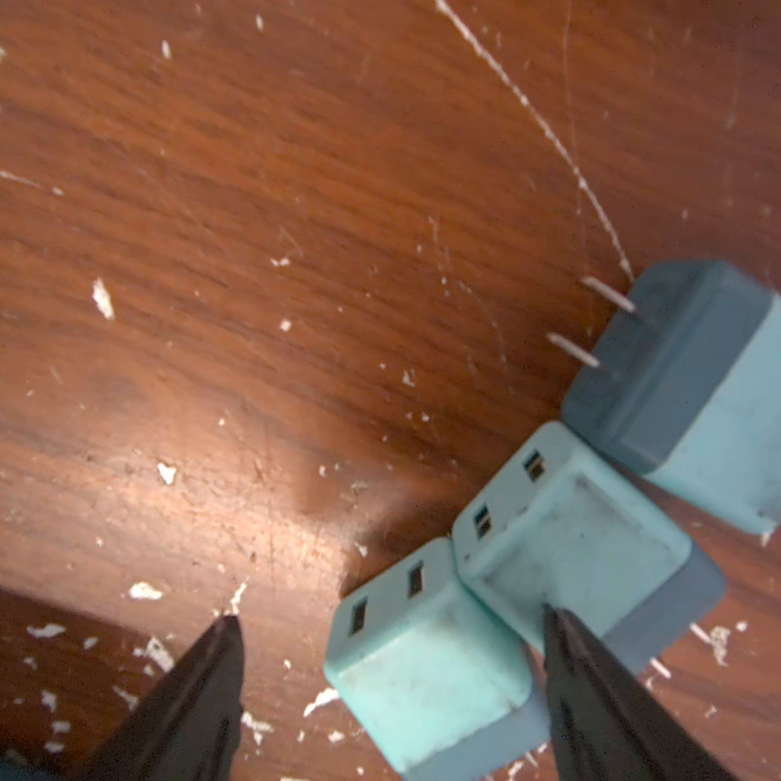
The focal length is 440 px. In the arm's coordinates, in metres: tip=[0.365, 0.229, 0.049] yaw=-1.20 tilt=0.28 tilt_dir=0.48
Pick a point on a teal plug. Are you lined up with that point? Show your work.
Teal plug: at (717, 392)
Spot straight below the gripper: (377, 609)
Offset right in the picture ~ 0.066 m
Offset up in the picture ~ 0.052 m
Picture right, in the arm's axes = (cos(yaw), sin(yaw)) = (cos(-1.20), sin(-1.20)) = (0.362, -0.932)
Picture up, in the arm's axes = (-sin(yaw), cos(yaw)) = (0.932, 0.362)
Move = offset right * picture right + offset up * picture up = 0.066 * (0.362, -0.932) + 0.052 * (0.932, 0.362) = (0.072, -0.043) m
New position = tip + move = (0.365, 0.229) + (0.072, -0.043) = (0.437, 0.186) m
Length of the move = sqrt(0.072**2 + (-0.043)**2) = 0.084 m
Lined up (within 0.02 m)? 0.084 >= 0.02, so no
